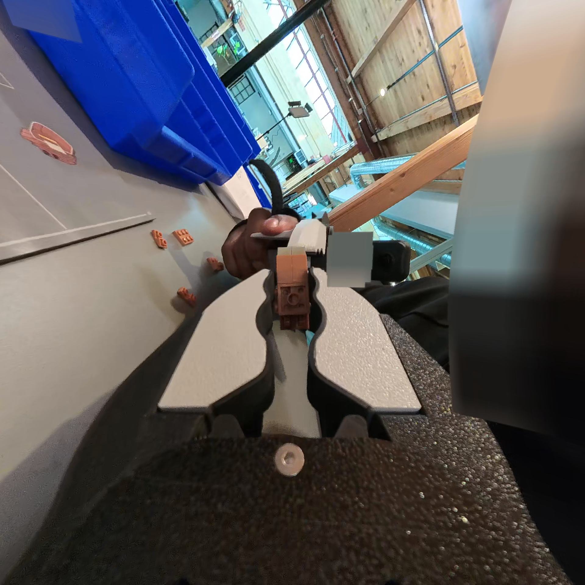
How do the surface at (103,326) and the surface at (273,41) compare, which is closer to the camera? The surface at (103,326) is closest.
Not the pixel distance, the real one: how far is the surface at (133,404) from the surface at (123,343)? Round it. Straight line: 9 cm.
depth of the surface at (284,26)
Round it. I'd say 114 cm.
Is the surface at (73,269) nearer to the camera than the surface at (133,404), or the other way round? The surface at (133,404) is closest.
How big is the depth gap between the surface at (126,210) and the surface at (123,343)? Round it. Around 6 cm deeper.
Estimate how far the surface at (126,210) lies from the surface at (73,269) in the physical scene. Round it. 8 cm
